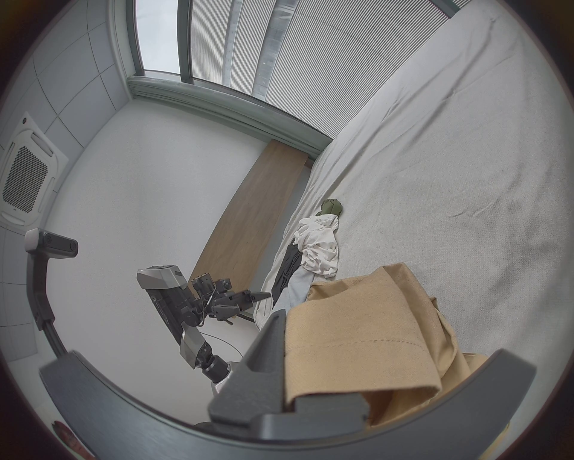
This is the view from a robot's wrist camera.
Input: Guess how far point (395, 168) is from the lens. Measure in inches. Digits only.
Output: 12.9
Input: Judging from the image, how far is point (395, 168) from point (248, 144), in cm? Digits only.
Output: 140.3
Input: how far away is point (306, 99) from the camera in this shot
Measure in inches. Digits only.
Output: 39.5
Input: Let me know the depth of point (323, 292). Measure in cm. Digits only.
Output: 30.9
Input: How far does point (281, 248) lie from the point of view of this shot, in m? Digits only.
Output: 1.046
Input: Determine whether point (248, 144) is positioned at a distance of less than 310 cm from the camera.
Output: yes
